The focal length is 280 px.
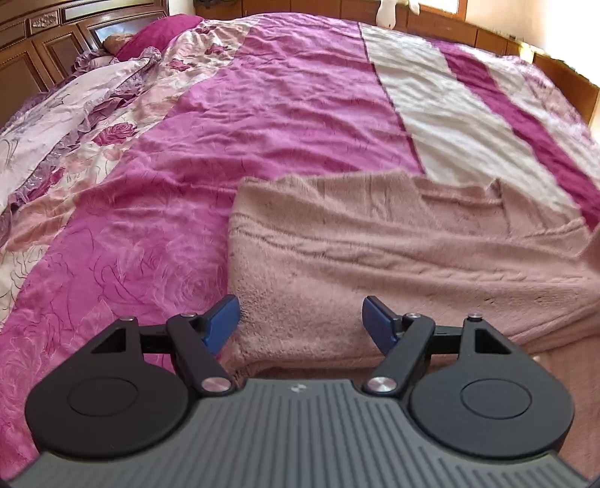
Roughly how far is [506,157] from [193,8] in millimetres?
2450

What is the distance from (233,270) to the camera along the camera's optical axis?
18.5cm

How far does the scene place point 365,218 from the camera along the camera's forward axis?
240mm

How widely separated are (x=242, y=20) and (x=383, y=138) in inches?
40.11

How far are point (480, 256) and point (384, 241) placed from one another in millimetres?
94

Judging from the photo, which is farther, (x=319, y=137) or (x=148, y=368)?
(x=319, y=137)

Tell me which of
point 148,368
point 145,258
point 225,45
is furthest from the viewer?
point 225,45

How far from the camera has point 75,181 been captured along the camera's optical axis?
1.004 ft

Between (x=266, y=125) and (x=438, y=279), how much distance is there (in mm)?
324

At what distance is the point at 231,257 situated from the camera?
194 mm

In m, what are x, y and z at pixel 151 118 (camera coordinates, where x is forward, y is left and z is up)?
(0.445, 0.280, 0.222)

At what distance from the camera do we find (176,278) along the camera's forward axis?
0.686ft

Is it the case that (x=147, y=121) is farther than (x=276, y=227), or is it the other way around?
(x=147, y=121)

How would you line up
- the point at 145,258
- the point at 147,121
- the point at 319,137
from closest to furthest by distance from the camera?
1. the point at 145,258
2. the point at 319,137
3. the point at 147,121

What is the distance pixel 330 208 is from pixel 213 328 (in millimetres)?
164

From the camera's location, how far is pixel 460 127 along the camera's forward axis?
423 millimetres

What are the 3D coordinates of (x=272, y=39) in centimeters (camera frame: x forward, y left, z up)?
(79.5, 9.5, 67.5)

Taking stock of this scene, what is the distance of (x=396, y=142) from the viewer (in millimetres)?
372

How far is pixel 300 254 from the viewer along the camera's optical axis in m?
0.204

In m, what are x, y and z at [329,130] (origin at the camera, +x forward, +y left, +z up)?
(0.398, -0.045, 0.158)

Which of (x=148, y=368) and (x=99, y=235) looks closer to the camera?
(x=148, y=368)

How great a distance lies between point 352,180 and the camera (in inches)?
11.10

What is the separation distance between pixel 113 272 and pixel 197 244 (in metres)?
0.086
